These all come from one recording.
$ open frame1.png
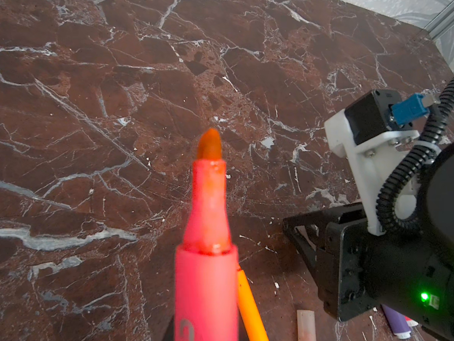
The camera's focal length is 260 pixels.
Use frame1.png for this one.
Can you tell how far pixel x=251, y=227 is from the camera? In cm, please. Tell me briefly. About 26.9 centimetres.
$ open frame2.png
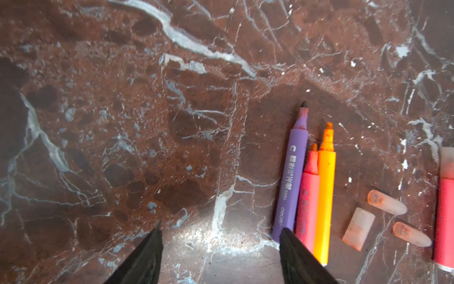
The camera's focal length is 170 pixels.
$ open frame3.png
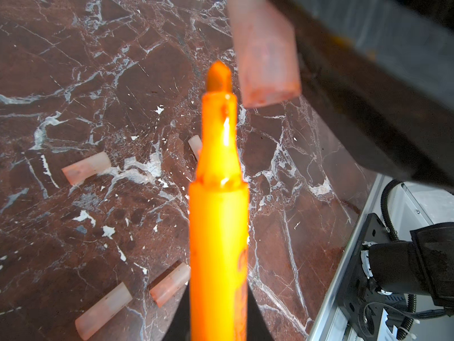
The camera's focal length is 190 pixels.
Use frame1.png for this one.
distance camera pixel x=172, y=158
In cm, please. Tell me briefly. Pixel x=172, y=158 sits about 26.8 centimetres away.
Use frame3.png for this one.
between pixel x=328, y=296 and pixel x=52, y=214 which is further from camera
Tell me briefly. Pixel x=328, y=296 is more distant.
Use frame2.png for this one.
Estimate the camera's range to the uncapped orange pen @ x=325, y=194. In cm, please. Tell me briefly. Maybe 16.3 centimetres.
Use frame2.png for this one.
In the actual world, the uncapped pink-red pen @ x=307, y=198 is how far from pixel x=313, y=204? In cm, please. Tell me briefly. Around 0.6 centimetres, point to point.
